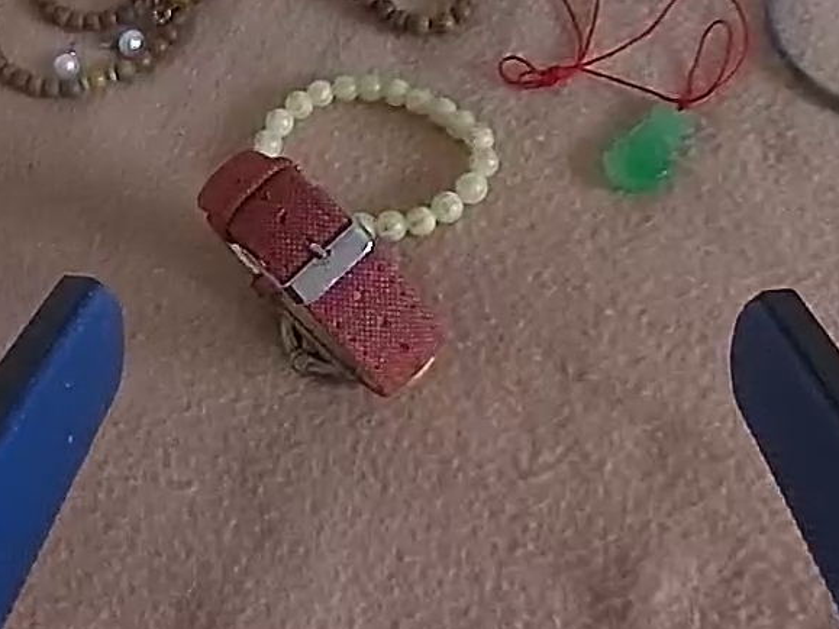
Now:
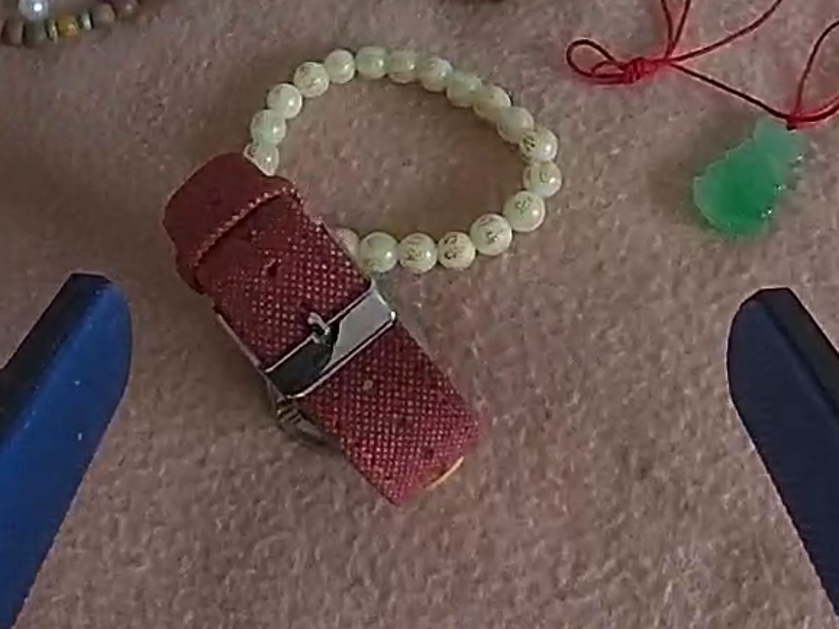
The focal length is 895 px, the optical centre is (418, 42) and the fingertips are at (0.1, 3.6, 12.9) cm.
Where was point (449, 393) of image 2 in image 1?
[415, 299]
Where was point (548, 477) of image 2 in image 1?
[505, 386]
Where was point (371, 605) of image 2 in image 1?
[375, 495]
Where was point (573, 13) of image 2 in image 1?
[502, 37]
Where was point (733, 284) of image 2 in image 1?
[642, 233]
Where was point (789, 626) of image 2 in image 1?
[710, 491]
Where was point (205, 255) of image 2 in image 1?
[233, 215]
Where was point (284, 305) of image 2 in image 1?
[293, 239]
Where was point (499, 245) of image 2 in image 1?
[453, 214]
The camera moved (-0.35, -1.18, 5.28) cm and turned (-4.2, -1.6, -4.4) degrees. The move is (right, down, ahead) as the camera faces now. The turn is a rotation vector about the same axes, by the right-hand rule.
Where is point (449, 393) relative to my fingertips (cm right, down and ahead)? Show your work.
Match in image 1: (415, 299)
Lens distortion: noticeable, but triangulation still works here
Corrected for the turn = (415, 299) rotated by (4.2, 1.6, 4.4) degrees = (423, 229)
Shift in y = 229 - 393 = -164 px
Pixels from centre = 229 - 42 = 187 px
Depth = (focal length · move down - pixels from centre · move ahead) / shift = (895 · (-1.18) - 187 · 5.28) / (-164) = (-1056.1 - 987.36) / (-164) = -2043.46 / (-164) = 12.5 cm
Right of the camera ≈ 0.5 cm
Down from the camera ≈ 5.2 cm
From the fingertips = (right, down, depth) - fingertips = (0.5, 5.2, 12.5) - (0.1, 3.6, 12.9) = (0.4, 1.6, -0.4) cm
Between the fingers? maybe
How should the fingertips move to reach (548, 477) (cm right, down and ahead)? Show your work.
Match in image 1: (505, 386)
Lens distortion: too large to triangulate
Depth ≈ 14.3 cm
Right of the camera ≈ 2.3 cm
Down from the camera ≈ 7.7 cm
From the fingertips = (right, down, depth) - fingertips = (2.3, 7.7, 14.3) - (0.1, 3.6, 12.9) = (2.2, 4.1, 1.4) cm
Between the fingers? no
